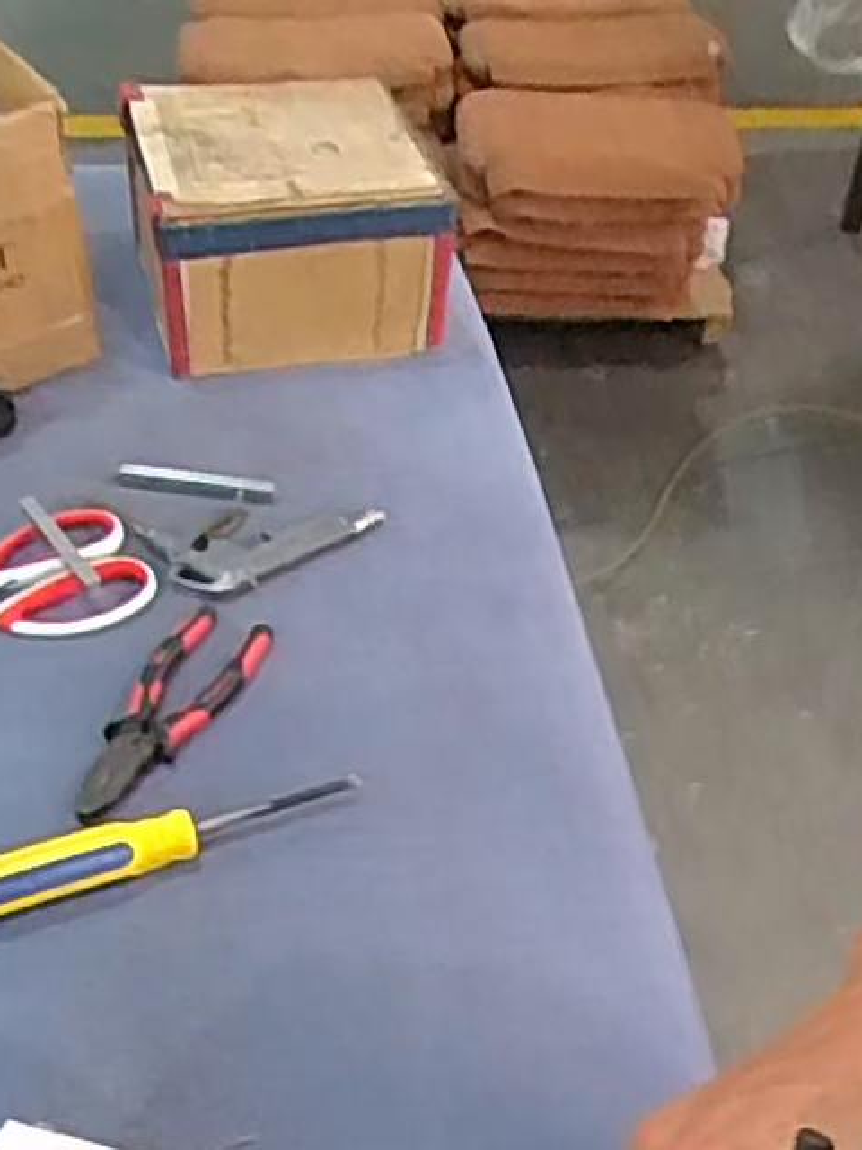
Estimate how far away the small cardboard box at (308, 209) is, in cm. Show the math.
Edge pixels: (133, 225), (456, 225)
Physical size across the view ≈ 25.1 cm
Size in the image = 456 - 133 = 323 px
Focal length ≈ 1300 px
Distance = focal length · physical size / size in the image = 1300 · 25.1 / 323 = 101.0 cm
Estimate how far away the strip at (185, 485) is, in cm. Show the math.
Edge pixels: (116, 472), (275, 493)
Physical size across the view ≈ 10.4 cm
Size in the image = √((275 - 116)² + (493 - 472)²) = 160 px
Distance = focal length · physical size / size in the image = 1300 · 10.4 / 160 = 84.5 cm
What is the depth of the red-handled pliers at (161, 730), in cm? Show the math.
Edge pixels: (75, 815), (269, 625)
Physical size across the view ≈ 14.7 cm
Size in the image = √((269 - 75)² + (815 - 625)²) = 272 px
Distance = focal length · physical size / size in the image = 1300 · 14.7 / 272 = 70.3 cm
